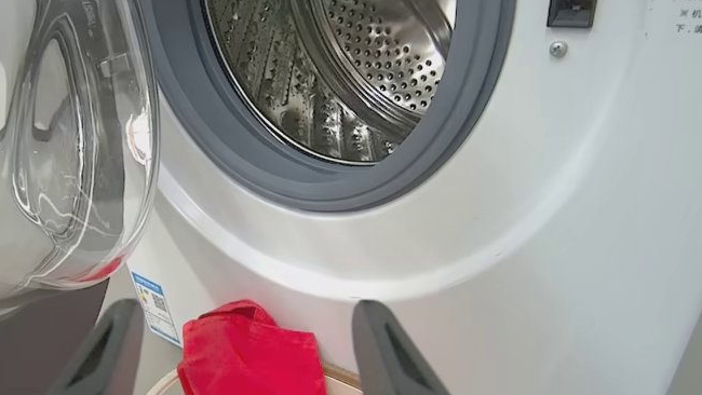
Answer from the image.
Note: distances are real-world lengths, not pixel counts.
measured distance the spot at (287, 255) to the spot at (520, 109):
25.2 cm
depth at the spot at (440, 271):
41.6 cm
greater camera distance (the spot at (248, 82), the spot at (520, 109)):
the spot at (248, 82)
camera-to-spot at (48, 330) distance:
34.2 cm
the spot at (443, 191) to the spot at (48, 330) dist:
30.0 cm
